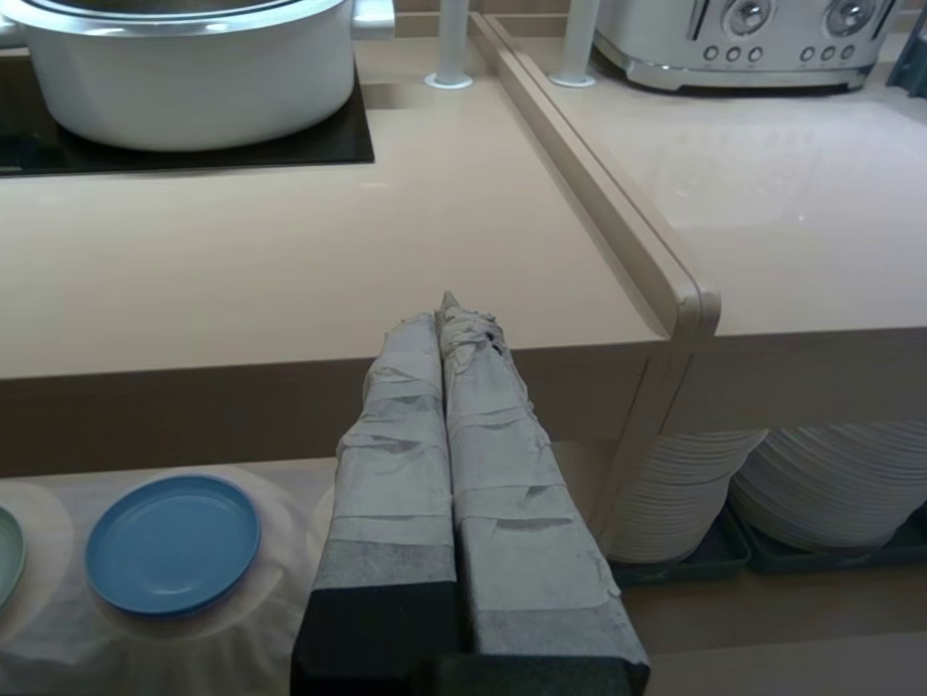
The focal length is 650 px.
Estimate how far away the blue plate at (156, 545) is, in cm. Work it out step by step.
True span ≈ 19.2 cm
Endpoints: (87, 545), (258, 545)
Span in the image = 258 - 87 = 171 px
Depth = focal length × true span / span in the image = 650 × 19.2 / 171 = 73.0 cm
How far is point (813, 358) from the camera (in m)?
0.417
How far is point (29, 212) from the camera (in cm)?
50.7
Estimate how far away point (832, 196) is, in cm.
54.3
